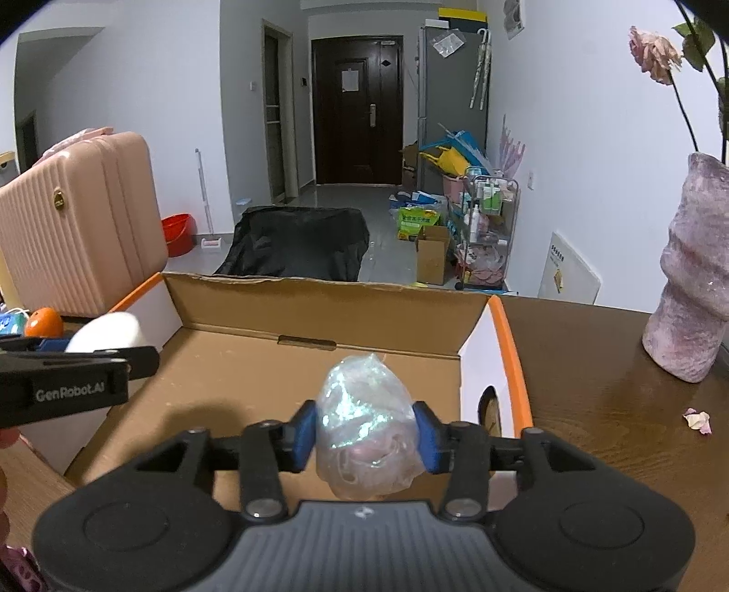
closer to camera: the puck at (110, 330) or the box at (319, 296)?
The puck is the nearer one.
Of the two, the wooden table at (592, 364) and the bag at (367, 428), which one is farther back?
The wooden table is further.
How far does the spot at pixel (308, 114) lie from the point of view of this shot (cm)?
Estimated at 380.2 cm.
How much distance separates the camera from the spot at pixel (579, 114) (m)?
The depth is 0.817 m.
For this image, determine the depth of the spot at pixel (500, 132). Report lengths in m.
Depth: 1.846 m.
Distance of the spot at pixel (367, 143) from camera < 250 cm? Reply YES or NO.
NO
